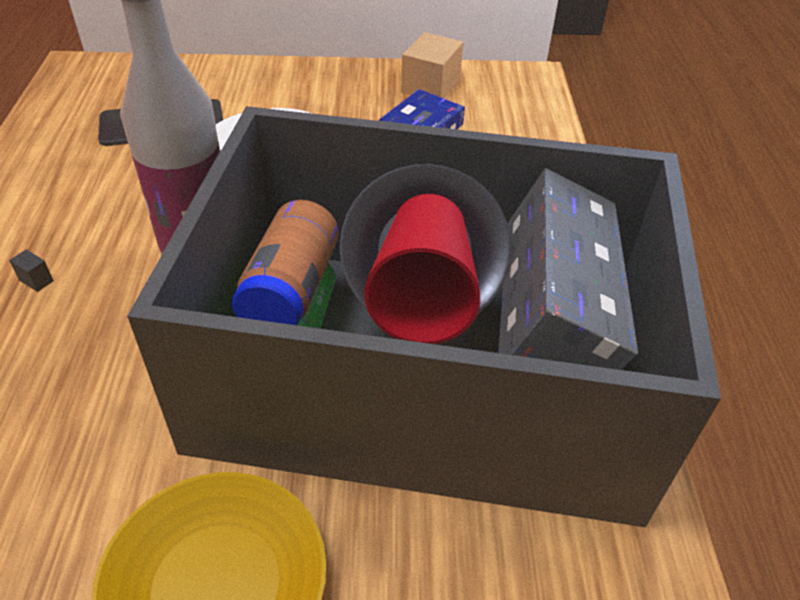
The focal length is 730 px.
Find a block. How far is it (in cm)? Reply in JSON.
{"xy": [31, 270], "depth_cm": 70.6}
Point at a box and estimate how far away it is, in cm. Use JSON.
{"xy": [566, 279], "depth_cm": 51.1}
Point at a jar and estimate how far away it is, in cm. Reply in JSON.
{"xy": [287, 265], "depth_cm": 58.1}
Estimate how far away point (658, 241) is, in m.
0.598
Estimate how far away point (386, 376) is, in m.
0.481
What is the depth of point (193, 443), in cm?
58.4
